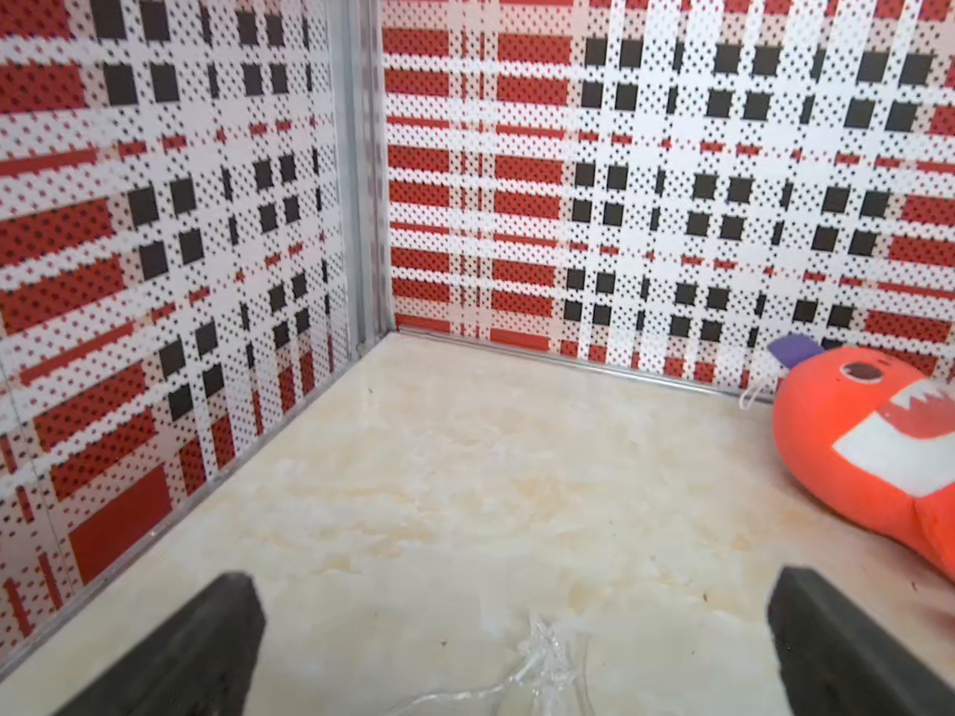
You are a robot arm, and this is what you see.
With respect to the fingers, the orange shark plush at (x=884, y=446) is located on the right.
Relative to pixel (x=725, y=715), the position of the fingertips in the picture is higher.
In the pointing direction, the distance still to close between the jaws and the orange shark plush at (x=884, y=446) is 18.2 cm.
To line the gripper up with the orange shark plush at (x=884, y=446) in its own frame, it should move 21.6 cm to the right and 13.1 cm down.
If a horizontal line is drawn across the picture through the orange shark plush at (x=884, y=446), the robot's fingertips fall below it.
